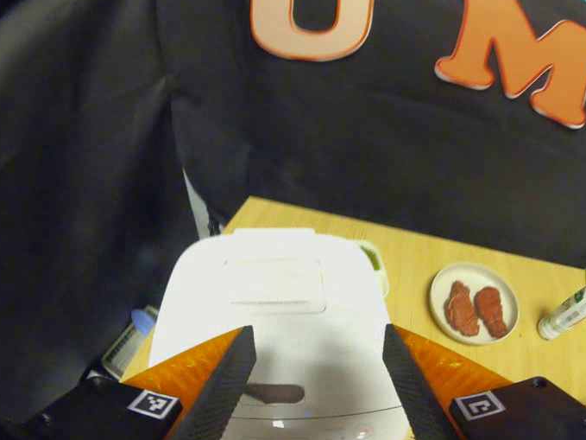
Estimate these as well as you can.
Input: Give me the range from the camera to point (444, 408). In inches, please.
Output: 2.4
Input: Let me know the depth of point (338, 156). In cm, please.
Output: 65.7
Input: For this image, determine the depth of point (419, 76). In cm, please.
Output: 43.5
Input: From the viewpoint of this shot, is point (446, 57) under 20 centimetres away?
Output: No.
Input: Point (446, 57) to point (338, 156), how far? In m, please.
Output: 0.372
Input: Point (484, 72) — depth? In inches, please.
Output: 14.1
